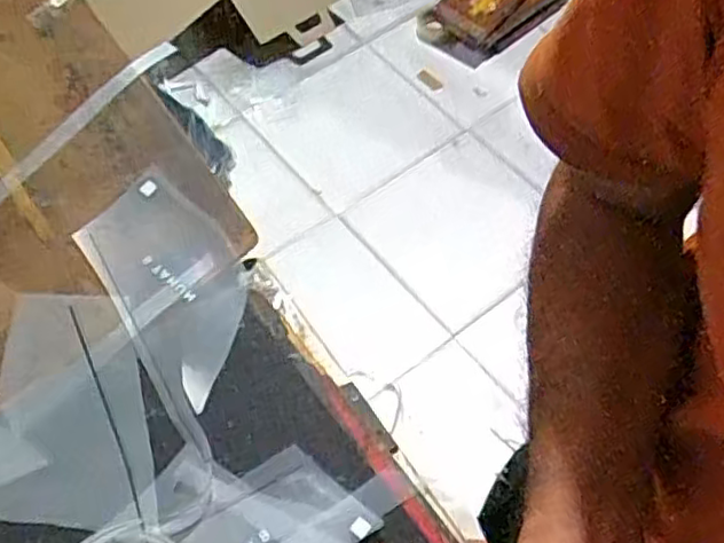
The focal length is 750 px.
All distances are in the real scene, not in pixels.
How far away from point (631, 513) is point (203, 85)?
5.655ft

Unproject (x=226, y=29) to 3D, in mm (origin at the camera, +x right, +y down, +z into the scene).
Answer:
(-354, -631, 1965)

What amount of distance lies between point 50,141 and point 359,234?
38.95 inches

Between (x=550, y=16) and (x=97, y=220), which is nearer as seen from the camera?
(x=97, y=220)

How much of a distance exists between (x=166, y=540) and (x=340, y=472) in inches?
6.11

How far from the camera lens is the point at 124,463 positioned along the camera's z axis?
26.32 inches

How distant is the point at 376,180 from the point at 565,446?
57.30 inches

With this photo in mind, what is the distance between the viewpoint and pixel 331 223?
1743 millimetres

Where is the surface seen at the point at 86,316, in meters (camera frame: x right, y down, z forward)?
(-0.266, 0.044, 0.729)

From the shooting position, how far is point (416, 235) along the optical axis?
1.723 meters

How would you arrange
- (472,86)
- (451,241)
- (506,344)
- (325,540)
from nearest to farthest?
(325,540) → (506,344) → (451,241) → (472,86)

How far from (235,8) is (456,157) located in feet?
2.327

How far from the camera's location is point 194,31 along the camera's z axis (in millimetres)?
1886

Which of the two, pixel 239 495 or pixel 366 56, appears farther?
pixel 366 56

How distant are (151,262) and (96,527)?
25.5 centimetres

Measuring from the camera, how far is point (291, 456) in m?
0.673

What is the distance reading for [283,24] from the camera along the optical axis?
203.2 cm

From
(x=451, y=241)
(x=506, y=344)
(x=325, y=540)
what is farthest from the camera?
(x=451, y=241)

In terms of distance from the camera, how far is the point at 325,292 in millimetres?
1649

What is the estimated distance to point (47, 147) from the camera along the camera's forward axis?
2.626ft

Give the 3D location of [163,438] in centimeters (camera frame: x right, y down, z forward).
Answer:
(-18.0, 15.1, 68.3)

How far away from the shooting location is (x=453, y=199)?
1.767 metres

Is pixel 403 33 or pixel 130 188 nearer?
pixel 130 188
